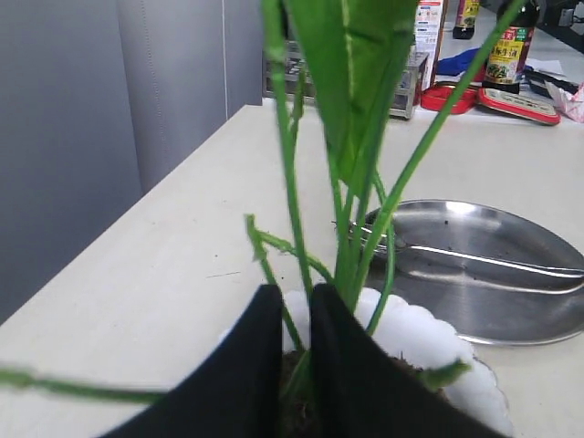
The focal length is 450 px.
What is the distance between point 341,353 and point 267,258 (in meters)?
0.33

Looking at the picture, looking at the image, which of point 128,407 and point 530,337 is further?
point 530,337

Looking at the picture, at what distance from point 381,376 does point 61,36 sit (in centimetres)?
83.8

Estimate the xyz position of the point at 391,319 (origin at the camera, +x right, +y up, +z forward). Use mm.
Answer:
(51, -61, 228)

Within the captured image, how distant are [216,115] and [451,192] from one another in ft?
3.83

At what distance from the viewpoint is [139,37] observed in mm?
1044

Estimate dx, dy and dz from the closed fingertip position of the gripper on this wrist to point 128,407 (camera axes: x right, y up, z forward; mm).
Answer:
(-99, -93, 154)

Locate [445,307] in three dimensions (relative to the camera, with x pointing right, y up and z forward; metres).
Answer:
(0.122, -0.084, 0.356)

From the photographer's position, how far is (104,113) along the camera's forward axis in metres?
0.89

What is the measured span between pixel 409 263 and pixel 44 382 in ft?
0.95

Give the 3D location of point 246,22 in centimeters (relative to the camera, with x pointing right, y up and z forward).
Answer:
(-16.7, 68.6, 175.0)

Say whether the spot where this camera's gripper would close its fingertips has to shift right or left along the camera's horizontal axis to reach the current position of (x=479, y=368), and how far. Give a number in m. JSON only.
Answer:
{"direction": "right", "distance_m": 0.084}

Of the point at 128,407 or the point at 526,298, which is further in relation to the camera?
the point at 526,298

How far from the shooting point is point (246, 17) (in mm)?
1743

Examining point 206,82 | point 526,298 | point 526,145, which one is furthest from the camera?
point 206,82

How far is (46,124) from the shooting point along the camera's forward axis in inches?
29.54

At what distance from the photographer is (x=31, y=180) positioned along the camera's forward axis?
735 millimetres

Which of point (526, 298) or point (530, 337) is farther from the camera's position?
point (526, 298)

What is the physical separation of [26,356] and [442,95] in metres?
0.73

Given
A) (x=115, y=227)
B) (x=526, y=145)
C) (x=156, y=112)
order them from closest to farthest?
1. (x=115, y=227)
2. (x=526, y=145)
3. (x=156, y=112)

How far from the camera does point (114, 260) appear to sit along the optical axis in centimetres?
40.3

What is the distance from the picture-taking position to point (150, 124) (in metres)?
1.13

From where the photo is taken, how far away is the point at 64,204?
0.82 metres

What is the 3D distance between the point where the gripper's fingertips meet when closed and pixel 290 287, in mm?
257

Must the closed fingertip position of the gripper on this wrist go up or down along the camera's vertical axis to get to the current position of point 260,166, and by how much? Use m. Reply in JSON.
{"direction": "up", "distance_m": 0.075}

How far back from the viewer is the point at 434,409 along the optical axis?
6.4 centimetres

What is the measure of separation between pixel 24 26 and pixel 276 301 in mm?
750
